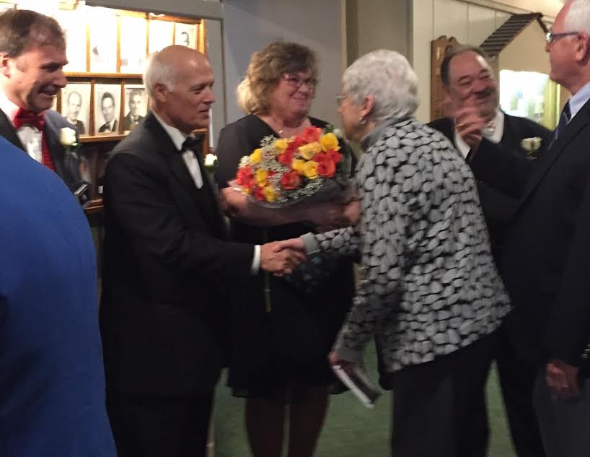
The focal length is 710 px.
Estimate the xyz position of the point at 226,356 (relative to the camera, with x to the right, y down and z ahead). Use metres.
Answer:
(-0.23, 0.44, 2.43)

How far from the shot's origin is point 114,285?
2.24m

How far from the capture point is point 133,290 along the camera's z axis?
87.2 inches

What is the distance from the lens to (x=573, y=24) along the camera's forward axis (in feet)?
6.57

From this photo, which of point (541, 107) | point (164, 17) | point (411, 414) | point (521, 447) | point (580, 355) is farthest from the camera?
point (541, 107)

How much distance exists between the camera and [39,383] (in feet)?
3.12

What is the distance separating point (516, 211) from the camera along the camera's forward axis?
2.11m

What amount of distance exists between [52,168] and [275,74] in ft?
3.12

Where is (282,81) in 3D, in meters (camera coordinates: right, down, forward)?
(-0.05, -0.58, 2.82)

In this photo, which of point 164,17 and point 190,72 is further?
point 164,17

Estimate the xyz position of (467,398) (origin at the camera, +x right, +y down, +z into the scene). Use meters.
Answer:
(0.53, 0.53, 2.21)

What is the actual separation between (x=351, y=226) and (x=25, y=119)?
3.80 ft

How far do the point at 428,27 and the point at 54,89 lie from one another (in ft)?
16.2

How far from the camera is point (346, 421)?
3795 millimetres

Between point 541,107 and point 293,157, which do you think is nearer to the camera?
point 293,157

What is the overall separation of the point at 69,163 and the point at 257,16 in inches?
146

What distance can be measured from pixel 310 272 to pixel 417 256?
26.2 inches

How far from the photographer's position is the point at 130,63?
4.23m

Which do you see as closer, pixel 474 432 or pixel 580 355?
pixel 580 355

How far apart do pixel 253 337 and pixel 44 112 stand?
1103 mm

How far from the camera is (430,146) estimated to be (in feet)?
6.75

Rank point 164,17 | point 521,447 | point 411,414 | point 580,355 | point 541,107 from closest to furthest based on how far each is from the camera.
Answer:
point 580,355 → point 411,414 → point 521,447 → point 164,17 → point 541,107

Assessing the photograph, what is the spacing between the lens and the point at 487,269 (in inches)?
85.5
